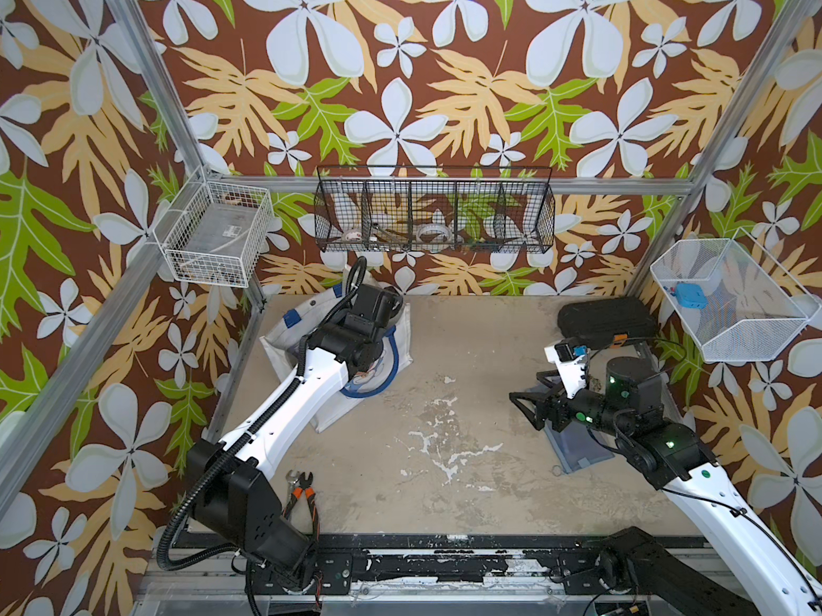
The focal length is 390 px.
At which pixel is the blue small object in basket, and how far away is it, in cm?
(688, 295), 87.3 cm
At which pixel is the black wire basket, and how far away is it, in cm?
(367, 208), 98.6 cm
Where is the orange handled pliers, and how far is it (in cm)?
(304, 481), 87.2 cm
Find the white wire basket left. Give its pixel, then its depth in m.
(218, 228), 0.881 m
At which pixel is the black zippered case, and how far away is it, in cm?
(637, 324), 110.4 cm
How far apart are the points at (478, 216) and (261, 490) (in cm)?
83.1
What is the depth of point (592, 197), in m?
1.002
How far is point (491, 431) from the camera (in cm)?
94.2
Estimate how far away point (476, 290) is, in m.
1.248
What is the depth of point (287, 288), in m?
1.248
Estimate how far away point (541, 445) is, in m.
0.933
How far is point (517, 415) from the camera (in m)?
0.975
